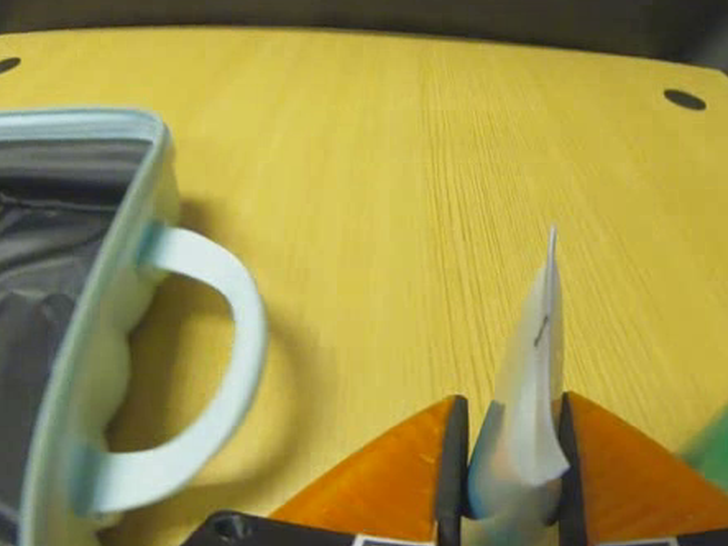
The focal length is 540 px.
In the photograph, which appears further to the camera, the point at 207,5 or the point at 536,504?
the point at 207,5

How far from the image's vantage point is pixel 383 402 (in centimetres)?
23.5

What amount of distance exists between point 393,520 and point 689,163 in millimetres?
425

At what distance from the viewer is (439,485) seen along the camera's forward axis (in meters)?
0.10

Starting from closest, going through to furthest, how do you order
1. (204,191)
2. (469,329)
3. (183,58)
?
(469,329), (204,191), (183,58)

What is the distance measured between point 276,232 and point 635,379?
0.22m

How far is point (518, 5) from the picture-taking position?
524 mm

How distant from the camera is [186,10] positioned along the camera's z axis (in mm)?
564

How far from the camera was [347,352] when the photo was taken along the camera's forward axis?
0.838 ft

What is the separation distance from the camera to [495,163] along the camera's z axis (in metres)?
0.38

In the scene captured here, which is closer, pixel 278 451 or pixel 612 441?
pixel 612 441

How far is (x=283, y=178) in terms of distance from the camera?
0.36 meters

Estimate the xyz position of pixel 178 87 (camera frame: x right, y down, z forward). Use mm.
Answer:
(-192, -189, 465)

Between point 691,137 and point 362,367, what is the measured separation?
1.304 ft

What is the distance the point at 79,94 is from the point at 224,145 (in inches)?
8.70

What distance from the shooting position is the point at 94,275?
190mm

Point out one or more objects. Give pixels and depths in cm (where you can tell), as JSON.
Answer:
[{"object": "table", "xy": [456, 143], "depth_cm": 39.6}, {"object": "pale tube", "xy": [523, 407]}]

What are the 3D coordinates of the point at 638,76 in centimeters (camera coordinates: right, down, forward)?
(31.5, -26.1, 51.5)
